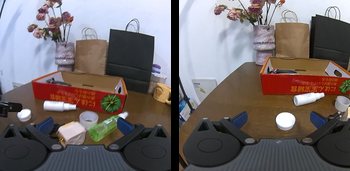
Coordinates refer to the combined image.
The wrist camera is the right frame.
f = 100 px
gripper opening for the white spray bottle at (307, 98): 3 centimeters
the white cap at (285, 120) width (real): 4 centimeters
